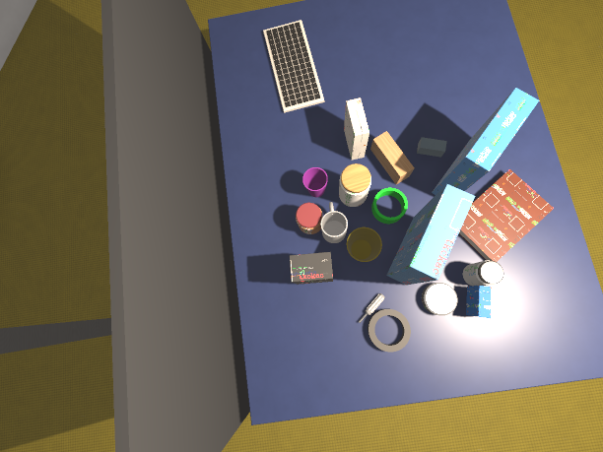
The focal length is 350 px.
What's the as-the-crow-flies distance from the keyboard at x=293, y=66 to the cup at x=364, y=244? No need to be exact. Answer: approximately 60 cm
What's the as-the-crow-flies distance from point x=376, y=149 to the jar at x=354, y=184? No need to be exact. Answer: approximately 18 cm
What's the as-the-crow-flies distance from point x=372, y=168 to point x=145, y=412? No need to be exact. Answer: approximately 81 cm
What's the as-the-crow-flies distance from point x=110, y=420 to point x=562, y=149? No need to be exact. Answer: approximately 270 cm
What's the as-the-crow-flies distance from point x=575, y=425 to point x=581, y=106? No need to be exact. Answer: approximately 159 cm
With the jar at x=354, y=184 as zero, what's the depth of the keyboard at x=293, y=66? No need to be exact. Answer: approximately 23 cm
